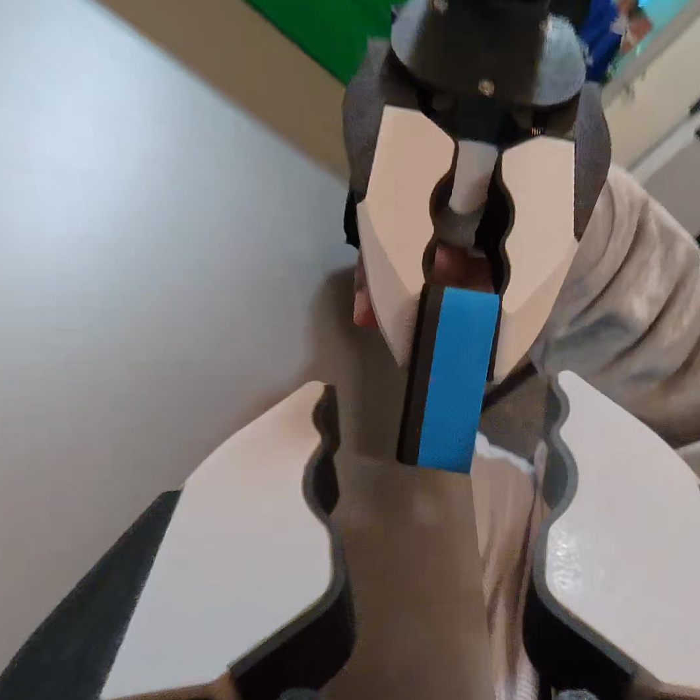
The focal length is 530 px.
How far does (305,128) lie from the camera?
1.142 feet

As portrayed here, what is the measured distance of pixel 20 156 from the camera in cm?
20.0

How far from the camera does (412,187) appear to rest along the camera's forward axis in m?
0.18

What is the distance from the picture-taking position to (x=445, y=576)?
191 mm

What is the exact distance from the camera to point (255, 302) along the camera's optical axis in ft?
0.73

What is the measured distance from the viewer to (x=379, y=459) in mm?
210

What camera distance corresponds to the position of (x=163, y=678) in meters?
0.06

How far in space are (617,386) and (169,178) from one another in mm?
299

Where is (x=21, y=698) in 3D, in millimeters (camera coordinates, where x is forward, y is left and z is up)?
(64, 37, -40)

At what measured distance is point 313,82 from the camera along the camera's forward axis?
1.318 ft

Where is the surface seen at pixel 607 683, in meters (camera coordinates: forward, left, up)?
(0.056, -0.032, -0.041)

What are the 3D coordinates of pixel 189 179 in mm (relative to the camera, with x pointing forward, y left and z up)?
(248, 62, 67)

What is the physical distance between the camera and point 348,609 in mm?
72
